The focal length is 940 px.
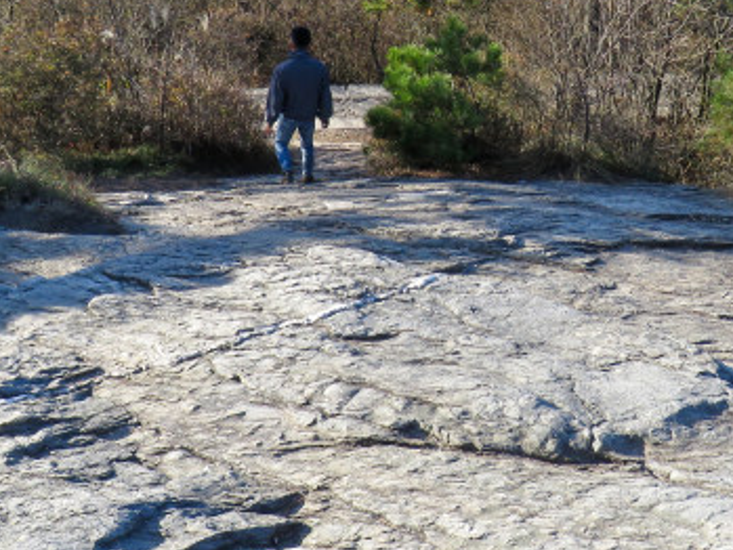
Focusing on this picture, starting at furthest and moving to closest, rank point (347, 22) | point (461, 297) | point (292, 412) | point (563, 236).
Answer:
point (347, 22), point (563, 236), point (461, 297), point (292, 412)

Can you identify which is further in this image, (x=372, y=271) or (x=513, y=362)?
(x=372, y=271)

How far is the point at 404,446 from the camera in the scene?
14.0ft

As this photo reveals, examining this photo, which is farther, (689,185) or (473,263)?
(689,185)

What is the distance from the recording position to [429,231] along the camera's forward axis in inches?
294

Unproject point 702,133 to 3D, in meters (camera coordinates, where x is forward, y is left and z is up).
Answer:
(9.91, -3.72, 1.57)

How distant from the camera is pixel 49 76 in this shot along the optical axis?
1089 cm

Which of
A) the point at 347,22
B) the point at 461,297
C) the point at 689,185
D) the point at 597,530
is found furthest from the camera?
the point at 347,22

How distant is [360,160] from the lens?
11.8 m

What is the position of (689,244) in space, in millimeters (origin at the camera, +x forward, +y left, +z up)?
(7307, -2628, 248)

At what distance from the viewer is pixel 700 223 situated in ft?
26.0

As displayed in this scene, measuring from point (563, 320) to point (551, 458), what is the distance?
1.57 m

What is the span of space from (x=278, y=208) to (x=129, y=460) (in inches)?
176

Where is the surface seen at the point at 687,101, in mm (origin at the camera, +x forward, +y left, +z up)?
(10737, -3850, 2080)

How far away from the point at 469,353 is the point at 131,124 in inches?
296

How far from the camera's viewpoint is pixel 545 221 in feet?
25.4

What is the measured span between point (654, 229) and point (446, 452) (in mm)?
4205

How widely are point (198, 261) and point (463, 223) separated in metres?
2.19

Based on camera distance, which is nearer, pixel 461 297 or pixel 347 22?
pixel 461 297

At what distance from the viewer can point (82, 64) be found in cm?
1100

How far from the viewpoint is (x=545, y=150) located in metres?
10.8

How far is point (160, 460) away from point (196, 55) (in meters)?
8.72

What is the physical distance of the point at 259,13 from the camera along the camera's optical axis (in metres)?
18.3
